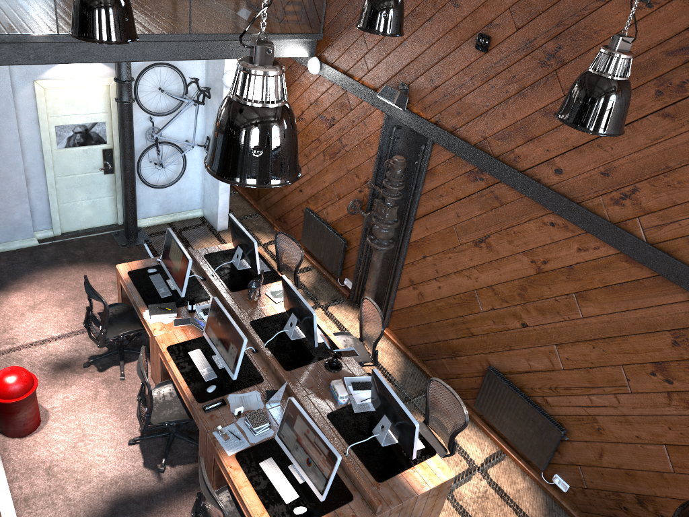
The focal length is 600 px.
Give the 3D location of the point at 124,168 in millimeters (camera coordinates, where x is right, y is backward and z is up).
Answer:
(-3004, -8135, 1225)

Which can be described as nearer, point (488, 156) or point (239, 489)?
point (239, 489)

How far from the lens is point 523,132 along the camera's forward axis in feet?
18.0

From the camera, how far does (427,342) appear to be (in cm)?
725

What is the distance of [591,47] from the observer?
4.80 metres

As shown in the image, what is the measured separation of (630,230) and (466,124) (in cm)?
195

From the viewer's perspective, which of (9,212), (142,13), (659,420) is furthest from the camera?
(9,212)

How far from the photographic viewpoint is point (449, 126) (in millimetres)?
6214

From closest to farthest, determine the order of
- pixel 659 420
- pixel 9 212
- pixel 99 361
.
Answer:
pixel 659 420 < pixel 99 361 < pixel 9 212

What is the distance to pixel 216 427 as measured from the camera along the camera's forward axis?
5.26m

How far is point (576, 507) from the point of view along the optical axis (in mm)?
5918

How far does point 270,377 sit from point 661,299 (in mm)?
3537

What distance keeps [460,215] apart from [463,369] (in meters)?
1.80

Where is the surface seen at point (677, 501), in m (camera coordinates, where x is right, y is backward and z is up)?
(2.81, -5.02, -2.04)

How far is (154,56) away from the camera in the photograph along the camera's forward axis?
6655mm

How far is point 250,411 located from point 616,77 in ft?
13.1

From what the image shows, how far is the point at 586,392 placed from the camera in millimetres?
5539

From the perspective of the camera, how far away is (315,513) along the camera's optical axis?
470 centimetres

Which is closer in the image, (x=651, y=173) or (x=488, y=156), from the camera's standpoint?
(x=651, y=173)

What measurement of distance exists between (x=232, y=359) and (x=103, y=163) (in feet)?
14.2

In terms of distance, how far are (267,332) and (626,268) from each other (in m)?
3.56

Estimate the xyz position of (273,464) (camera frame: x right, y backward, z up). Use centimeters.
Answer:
(-60, -500, -172)

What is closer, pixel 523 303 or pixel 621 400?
pixel 621 400
